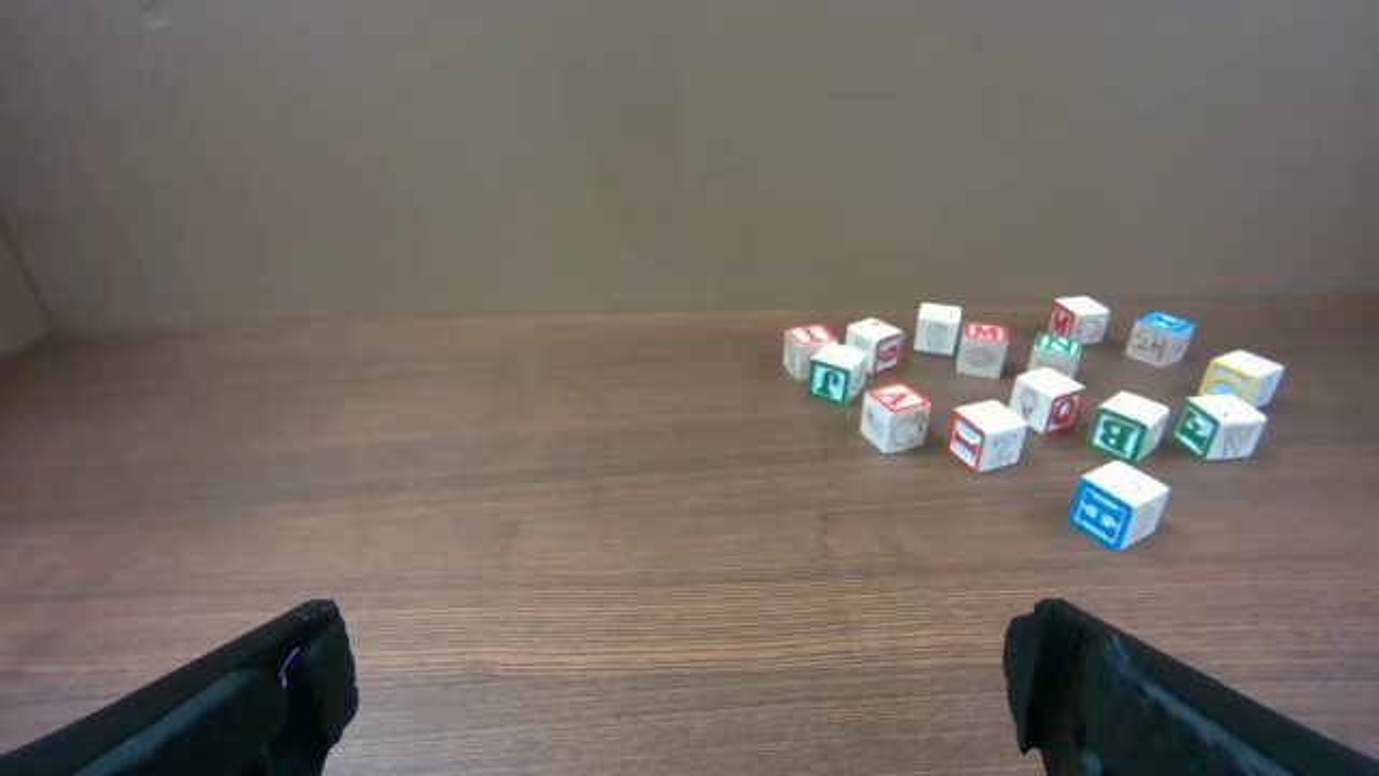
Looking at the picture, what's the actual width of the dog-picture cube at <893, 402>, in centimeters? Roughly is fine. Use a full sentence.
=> The breadth of the dog-picture cube at <893, 402> is about 4 centimeters.
